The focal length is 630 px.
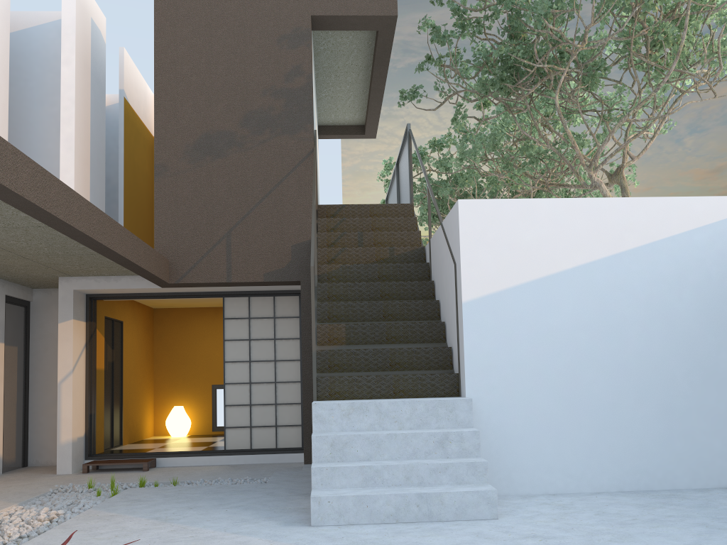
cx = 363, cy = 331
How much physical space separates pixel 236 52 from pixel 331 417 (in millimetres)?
4671

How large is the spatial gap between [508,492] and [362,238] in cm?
318

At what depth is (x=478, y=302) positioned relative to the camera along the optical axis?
475cm

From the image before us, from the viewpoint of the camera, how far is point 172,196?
22.5 feet

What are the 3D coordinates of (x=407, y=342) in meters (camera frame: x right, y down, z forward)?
(0.38, 0.09, 5.40)

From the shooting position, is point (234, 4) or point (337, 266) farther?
point (234, 4)

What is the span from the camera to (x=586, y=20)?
1839 centimetres

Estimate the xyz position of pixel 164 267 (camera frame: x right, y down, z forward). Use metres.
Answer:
(-2.10, -0.68, 6.60)

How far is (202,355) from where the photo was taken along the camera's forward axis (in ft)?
33.4

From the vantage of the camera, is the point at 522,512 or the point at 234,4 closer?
the point at 522,512

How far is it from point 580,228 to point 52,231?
4151 millimetres

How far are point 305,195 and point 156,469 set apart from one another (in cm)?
350

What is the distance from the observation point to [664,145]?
17.3 metres

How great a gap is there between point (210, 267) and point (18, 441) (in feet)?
10.6

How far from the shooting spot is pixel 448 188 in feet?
39.7

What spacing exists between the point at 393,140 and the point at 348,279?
1447 centimetres

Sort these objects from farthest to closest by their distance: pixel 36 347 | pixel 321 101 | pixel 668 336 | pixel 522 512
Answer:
pixel 321 101 → pixel 36 347 → pixel 668 336 → pixel 522 512

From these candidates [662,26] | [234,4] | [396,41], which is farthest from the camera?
[396,41]

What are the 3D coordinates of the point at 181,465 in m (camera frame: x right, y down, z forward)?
(-2.12, 1.55, 7.29)

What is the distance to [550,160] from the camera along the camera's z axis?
8.06 metres

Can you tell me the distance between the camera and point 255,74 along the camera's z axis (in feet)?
23.0

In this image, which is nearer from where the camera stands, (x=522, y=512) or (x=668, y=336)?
(x=522, y=512)

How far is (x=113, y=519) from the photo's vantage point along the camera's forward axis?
4.19 m
